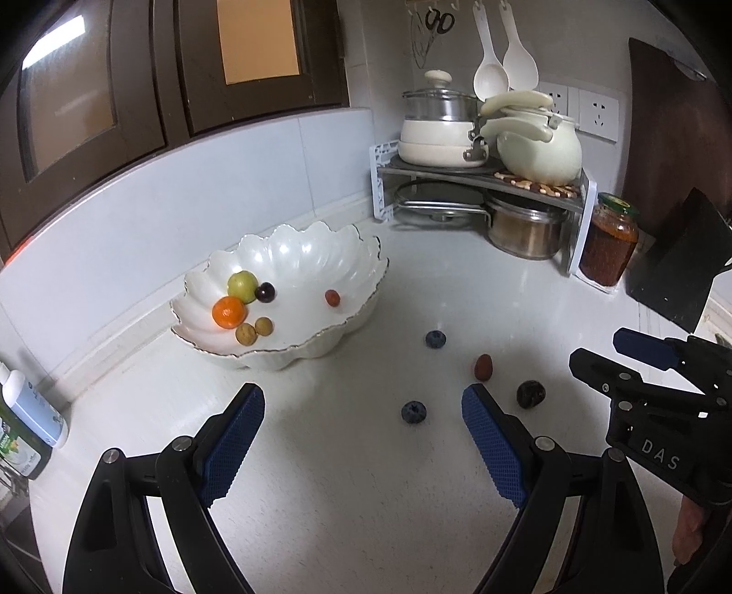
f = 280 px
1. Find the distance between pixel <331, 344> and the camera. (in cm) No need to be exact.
28 cm
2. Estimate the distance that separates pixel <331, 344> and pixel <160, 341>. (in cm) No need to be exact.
30 cm
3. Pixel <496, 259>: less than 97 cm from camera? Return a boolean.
True
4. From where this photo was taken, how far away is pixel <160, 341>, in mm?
357 mm
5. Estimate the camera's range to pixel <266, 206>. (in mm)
444 mm
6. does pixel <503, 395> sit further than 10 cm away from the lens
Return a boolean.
True
